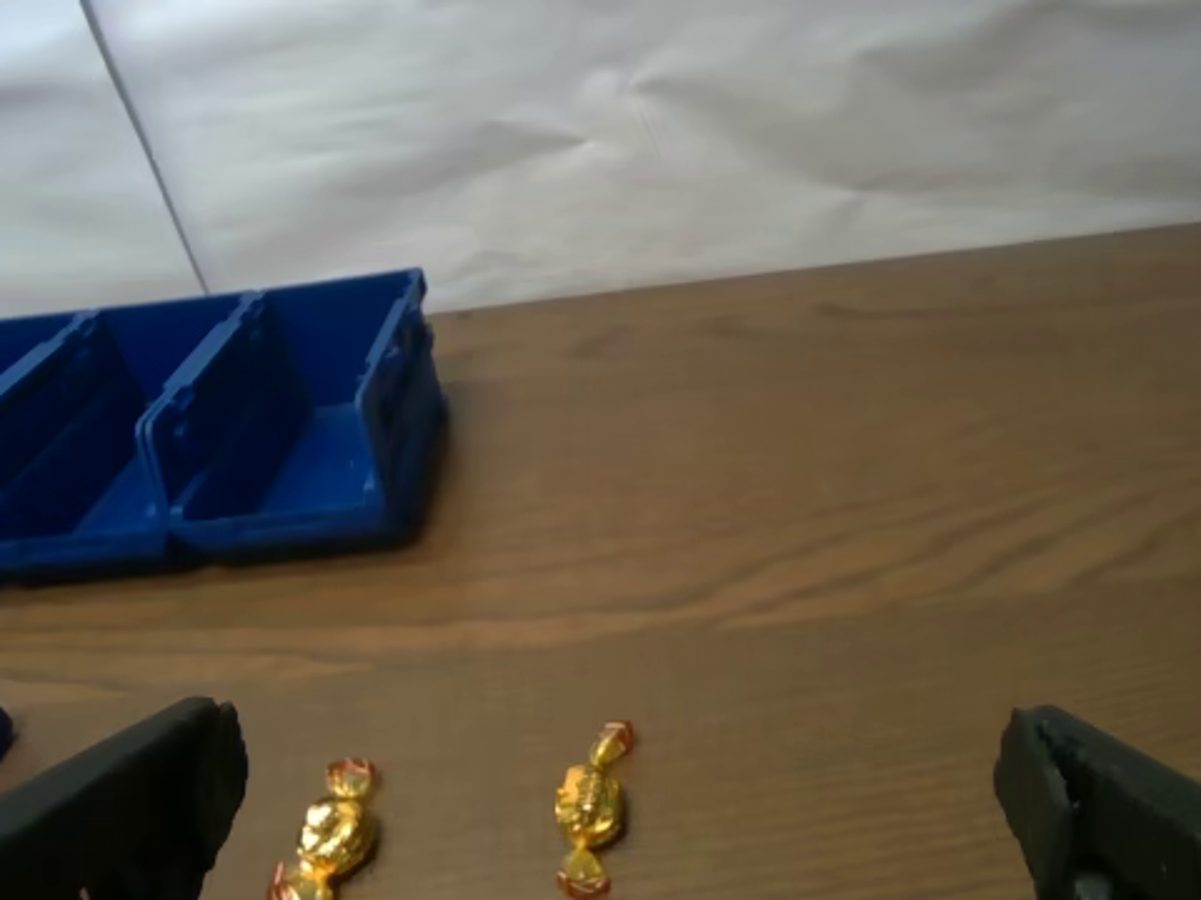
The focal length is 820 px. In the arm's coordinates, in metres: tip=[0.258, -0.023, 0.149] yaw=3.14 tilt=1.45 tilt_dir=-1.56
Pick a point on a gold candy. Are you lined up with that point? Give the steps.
Gold candy: pixel (591, 811)
Spot straight below the gripper: below the picture
Offset right in the picture ≈ -0.031 m
Offset up in the picture ≈ 0.082 m
Picture right, in the arm's axes = (cos(yaw), sin(yaw)) = (cos(3.14), sin(3.14)) = (-1.000, 0.002)
Picture up, in the arm's axes = (-sin(yaw), cos(yaw)) = (-0.002, -1.000)
Move = offset right · picture right + offset up · picture up = -0.031 · (-1.000, 0.002) + 0.082 · (-0.002, -1.000) = (0.031, -0.082) m
New position = tip + move = (0.258, -0.023) + (0.031, -0.082) = (0.289, -0.105) m
Length of the move = √(0.031² + (-0.082)²) = 0.088 m
Lined up (within 0.02 m)? 0.088 ≥ 0.02, so no
